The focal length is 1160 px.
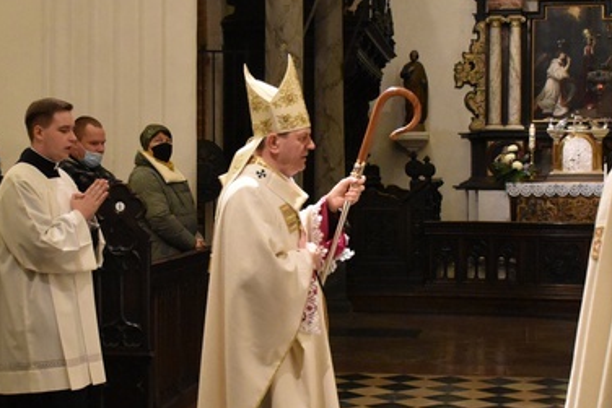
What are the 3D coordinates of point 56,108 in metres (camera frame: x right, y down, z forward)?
(-0.98, -0.38, 4.60)

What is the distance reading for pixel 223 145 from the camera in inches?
479

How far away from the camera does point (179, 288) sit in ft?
20.8

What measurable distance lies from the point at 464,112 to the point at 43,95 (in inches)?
474

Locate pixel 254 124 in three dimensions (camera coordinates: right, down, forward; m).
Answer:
(-0.18, -0.28, 4.07)

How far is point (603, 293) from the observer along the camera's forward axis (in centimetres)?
298

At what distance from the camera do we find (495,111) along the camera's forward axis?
720 inches

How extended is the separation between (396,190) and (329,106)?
200 centimetres

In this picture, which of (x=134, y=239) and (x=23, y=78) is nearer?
(x=134, y=239)

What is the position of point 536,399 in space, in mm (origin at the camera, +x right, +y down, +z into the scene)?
(1516, 1286, 7625)

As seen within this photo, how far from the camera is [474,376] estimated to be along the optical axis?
8.49m

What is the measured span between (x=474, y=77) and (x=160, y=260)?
13.1m

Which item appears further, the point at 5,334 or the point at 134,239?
the point at 134,239

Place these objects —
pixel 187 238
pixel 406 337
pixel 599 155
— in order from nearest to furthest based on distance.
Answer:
pixel 187 238 → pixel 406 337 → pixel 599 155

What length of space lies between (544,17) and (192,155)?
1197cm

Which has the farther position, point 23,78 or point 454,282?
point 454,282

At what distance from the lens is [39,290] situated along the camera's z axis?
456 cm

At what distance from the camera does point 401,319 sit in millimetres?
12074

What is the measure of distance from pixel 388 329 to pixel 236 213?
293 inches

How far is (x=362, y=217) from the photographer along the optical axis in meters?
13.5

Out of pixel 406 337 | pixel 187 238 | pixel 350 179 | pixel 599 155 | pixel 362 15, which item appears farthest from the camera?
pixel 599 155

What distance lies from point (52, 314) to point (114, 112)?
3.04m

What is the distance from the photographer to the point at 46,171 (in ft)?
15.1
